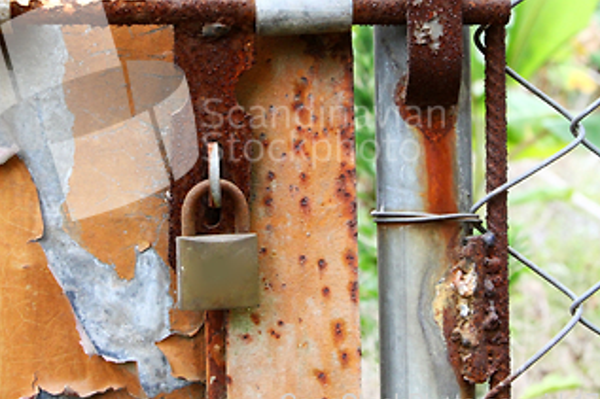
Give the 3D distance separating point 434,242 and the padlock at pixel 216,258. Just about 0.112 m.
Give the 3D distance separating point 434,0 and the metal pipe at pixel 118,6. Just about 0.152 m.
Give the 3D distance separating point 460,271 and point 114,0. Just about 0.221 m.
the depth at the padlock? Its depth is about 0.442 m.
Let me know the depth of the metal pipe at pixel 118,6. The metal pipe at pixel 118,6 sits about 0.433 m away.
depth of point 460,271 Close to 0.454 m.
